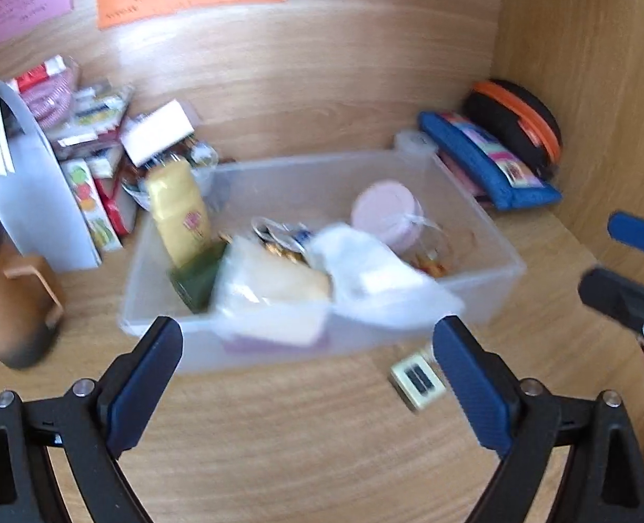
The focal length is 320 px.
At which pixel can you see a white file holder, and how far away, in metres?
(40, 195), 0.209 metres

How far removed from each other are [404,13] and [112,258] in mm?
448

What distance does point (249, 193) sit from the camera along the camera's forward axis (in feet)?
0.956

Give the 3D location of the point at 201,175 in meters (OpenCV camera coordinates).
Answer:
(-0.108, -0.075, 0.267)

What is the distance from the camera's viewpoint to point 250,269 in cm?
18.2

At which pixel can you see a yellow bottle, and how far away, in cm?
(179, 211), 22.1 cm

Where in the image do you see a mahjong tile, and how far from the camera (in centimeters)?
[415,382], 20.2 centimeters

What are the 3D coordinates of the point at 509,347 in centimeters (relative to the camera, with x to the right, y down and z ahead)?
(15.9, 7.6, 23.5)

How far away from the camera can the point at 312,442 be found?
0.188 meters

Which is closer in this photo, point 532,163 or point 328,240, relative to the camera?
point 328,240

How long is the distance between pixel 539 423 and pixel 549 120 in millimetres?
384

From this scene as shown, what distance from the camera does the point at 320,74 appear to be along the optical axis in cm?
34.5

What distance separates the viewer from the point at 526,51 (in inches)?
12.12

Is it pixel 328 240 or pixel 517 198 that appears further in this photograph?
pixel 517 198

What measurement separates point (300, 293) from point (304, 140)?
272mm

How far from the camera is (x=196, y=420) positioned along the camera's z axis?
0.191m

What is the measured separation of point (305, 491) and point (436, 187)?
0.274 meters

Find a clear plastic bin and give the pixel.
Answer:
(486, 280)

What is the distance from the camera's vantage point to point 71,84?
0.200 metres

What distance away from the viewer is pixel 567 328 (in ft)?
0.793

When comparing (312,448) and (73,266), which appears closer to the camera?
(312,448)
